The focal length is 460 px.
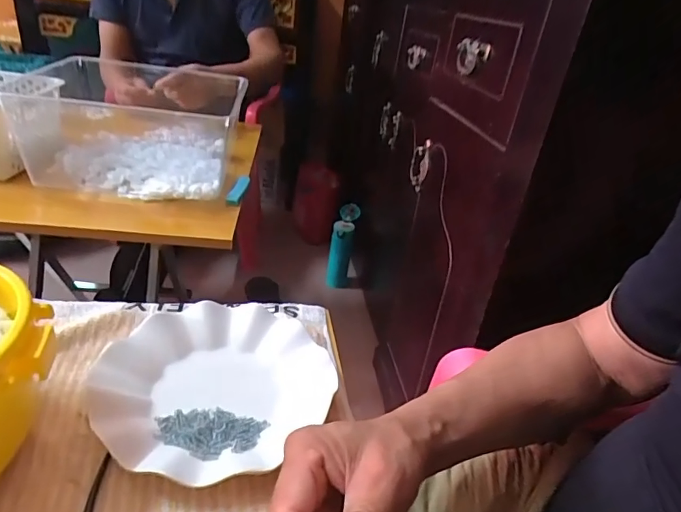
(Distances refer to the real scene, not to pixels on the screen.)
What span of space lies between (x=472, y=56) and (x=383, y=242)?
81.8 cm

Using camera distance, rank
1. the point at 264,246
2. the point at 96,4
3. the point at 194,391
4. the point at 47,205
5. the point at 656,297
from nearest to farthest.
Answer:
the point at 656,297
the point at 194,391
the point at 47,205
the point at 96,4
the point at 264,246

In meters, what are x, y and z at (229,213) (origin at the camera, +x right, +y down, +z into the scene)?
(-0.165, -0.063, 0.692)

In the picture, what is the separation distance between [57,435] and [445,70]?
68.1 centimetres

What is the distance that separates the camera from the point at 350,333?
4.256 feet

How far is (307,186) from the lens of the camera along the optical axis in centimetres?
167.7

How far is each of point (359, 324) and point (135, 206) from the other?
30.67 inches

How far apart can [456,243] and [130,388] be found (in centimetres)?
43.9

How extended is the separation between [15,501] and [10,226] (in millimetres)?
415

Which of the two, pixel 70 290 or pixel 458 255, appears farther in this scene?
pixel 70 290

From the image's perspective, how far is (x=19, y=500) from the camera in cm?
29.5

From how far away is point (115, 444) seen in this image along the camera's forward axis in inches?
12.18

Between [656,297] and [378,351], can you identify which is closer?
[656,297]

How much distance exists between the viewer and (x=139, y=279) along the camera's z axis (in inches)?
42.37

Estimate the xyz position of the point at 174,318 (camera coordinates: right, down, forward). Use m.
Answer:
(-0.154, 0.058, 0.430)

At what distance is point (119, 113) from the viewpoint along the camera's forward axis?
0.93m

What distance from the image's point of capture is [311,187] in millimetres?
1685

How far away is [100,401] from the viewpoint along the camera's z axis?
34.1 cm

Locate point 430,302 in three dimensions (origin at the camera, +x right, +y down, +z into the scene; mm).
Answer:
(171, 88, 881)

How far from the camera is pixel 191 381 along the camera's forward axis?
1.284 ft

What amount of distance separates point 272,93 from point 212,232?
90.1 centimetres

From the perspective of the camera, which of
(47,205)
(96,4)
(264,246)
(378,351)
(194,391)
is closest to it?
(194,391)

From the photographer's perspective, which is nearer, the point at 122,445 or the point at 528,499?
the point at 122,445
